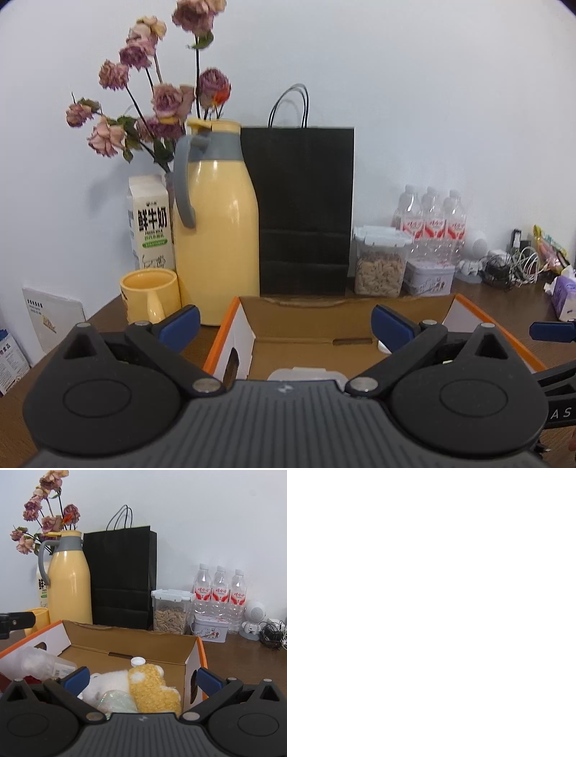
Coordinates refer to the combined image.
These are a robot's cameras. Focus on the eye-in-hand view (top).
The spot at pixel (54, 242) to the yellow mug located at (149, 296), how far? 26.6 inches.
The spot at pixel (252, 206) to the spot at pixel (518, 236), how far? 29.9 inches.
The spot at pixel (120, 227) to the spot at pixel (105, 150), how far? 12.7 inches.
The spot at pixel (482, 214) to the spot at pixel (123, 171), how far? 38.6 inches.
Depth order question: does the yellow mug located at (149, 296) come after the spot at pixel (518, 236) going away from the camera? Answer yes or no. No.
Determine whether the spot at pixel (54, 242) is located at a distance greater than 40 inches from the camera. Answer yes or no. No.
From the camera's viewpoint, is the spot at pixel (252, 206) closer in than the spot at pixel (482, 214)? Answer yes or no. Yes.
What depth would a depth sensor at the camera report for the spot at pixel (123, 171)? 23.7 inches.
